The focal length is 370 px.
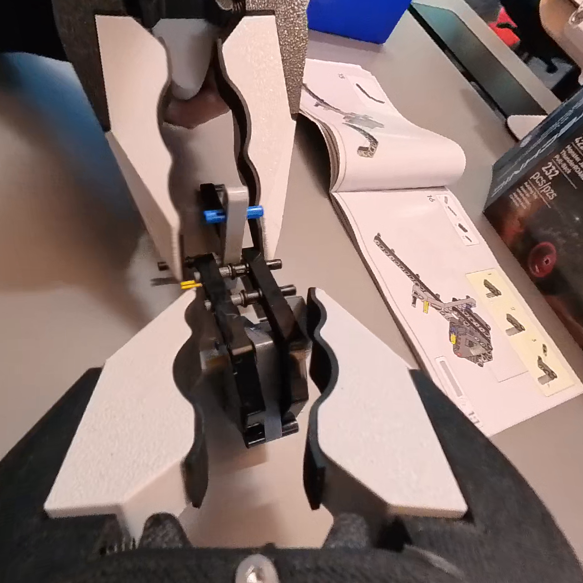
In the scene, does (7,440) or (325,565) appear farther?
(7,440)

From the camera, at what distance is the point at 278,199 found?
0.546ft

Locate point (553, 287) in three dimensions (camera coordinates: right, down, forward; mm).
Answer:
(207, 0, 319)

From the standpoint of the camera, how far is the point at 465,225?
33.4 cm

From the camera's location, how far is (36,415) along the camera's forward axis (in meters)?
0.145

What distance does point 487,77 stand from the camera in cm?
54.2

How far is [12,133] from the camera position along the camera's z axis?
0.218 m

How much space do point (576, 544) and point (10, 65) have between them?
1.510 feet

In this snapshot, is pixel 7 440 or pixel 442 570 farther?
pixel 7 440

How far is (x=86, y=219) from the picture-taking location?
0.673 ft

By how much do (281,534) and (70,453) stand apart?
12.7 cm

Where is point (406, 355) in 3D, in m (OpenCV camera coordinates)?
(0.071, 0.042, 0.240)

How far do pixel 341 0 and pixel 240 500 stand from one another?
480 mm

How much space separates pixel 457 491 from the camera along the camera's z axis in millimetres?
65

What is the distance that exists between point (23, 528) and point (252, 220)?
13.6 centimetres

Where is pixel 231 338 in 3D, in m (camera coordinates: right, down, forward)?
(-0.023, 0.018, 0.132)

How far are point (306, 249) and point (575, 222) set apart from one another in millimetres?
205

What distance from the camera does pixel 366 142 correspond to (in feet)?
0.971

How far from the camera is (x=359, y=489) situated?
6.4 centimetres
